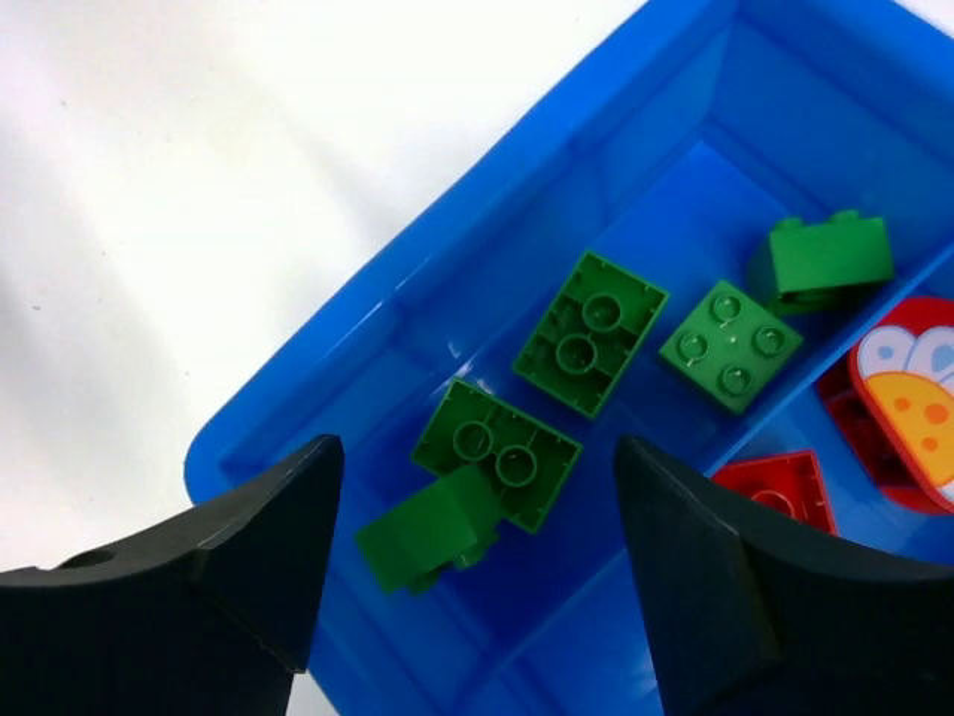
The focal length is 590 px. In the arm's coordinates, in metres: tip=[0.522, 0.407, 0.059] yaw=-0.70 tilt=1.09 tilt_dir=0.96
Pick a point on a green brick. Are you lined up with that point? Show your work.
Green brick: pixel (594, 327)
Where the gripper would land, going straight down: (499, 459)
Offset right in the image ≈ 0.032 m
Offset up in the image ≈ 0.041 m
Image right, in the arm's axes = (cos(yaw), sin(yaw)) = (cos(-0.70), sin(-0.70)) = (0.765, -0.644)
Image up, in the arm's axes = (-sin(yaw), cos(yaw)) = (0.644, 0.765)
Move = offset right * image right + offset up * image up = 0.032 * (0.765, -0.644) + 0.041 * (0.644, 0.765) = (0.051, 0.011) m
Target = tip + move = (0.522, 0.407) + (0.051, 0.011) = (0.573, 0.418) m
Distance to move = sqrt(0.051^2 + 0.011^2) = 0.052 m
Lined up (within 0.02 m)? 0.052 >= 0.02, so no
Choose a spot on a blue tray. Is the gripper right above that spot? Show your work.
Blue tray: pixel (723, 118)
Where the gripper would land, going straight down: (499, 459)
Offset right in the image ≈ 0.078 m
Offset up in the image ≈ 0.110 m
Image right, in the arm's axes = (cos(yaw), sin(yaw)) = (cos(-0.70), sin(-0.70)) = (0.765, -0.644)
Image up, in the arm's axes = (-sin(yaw), cos(yaw)) = (0.644, 0.765)
Move = offset right * image right + offset up * image up = 0.078 * (0.765, -0.644) + 0.110 * (0.644, 0.765) = (0.131, 0.034) m
Target = tip + move = (0.522, 0.407) + (0.131, 0.034) = (0.653, 0.441) m
Distance to move = sqrt(0.131^2 + 0.034^2) = 0.135 m
Lined up (within 0.02 m)? 0.135 >= 0.02, so no
